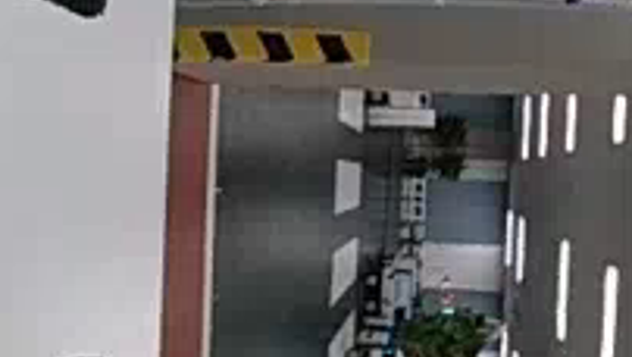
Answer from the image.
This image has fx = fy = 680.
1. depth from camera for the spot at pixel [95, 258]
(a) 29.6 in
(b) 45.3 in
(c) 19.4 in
c
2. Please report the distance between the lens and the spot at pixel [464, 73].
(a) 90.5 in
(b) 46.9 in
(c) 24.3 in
a
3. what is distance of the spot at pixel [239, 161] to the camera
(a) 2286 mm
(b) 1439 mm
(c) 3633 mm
c
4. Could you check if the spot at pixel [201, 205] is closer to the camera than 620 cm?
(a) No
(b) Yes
b
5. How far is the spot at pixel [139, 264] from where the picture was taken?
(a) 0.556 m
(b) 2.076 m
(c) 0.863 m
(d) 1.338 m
a
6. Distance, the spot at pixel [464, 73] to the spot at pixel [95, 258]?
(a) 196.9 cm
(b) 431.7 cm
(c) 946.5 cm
a
